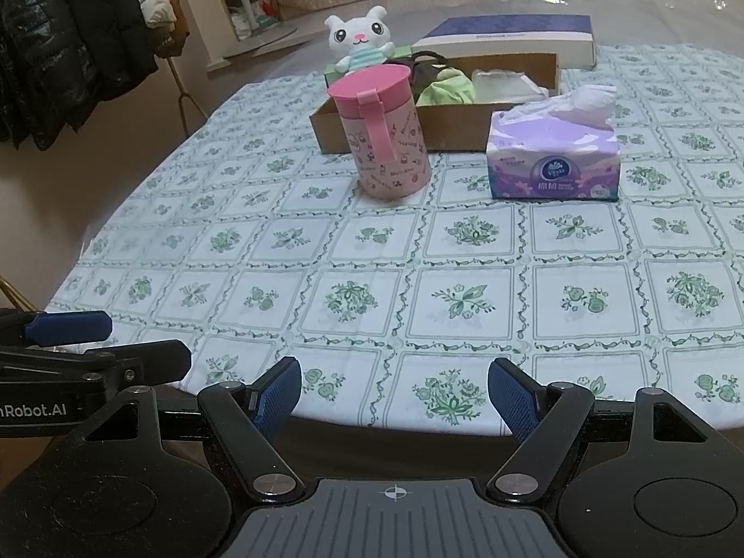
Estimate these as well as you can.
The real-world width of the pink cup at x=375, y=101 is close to 3.2 inches.
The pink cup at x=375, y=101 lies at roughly 15.3 inches from the camera.
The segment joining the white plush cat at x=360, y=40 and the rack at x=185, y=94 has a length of 51.9 inches.
